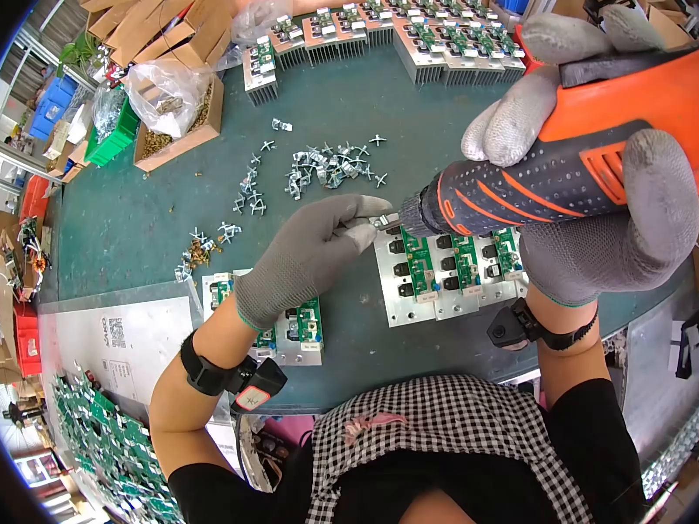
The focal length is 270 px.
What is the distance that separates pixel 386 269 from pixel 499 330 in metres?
0.15

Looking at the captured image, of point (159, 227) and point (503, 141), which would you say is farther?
point (159, 227)

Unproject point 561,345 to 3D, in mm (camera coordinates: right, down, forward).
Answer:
(186, 77, 175)

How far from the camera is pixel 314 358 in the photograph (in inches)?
12.10

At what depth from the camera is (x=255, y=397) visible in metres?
0.23

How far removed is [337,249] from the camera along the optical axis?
21.2 cm

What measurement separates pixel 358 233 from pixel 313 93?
0.33m

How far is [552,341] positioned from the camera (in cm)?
18.1

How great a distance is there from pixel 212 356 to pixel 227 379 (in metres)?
0.03

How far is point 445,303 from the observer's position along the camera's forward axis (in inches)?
11.73

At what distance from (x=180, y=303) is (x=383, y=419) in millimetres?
369

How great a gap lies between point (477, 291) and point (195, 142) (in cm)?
51.7

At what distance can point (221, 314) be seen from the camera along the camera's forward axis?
0.20m

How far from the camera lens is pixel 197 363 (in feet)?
0.63

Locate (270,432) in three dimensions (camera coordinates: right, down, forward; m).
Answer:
(-0.267, 0.558, 0.728)

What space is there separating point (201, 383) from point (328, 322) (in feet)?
0.64

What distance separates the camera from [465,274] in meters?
0.29

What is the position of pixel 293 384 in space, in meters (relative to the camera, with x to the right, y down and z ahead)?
(-0.082, 0.177, 0.353)

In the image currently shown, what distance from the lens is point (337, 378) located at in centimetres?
35.2
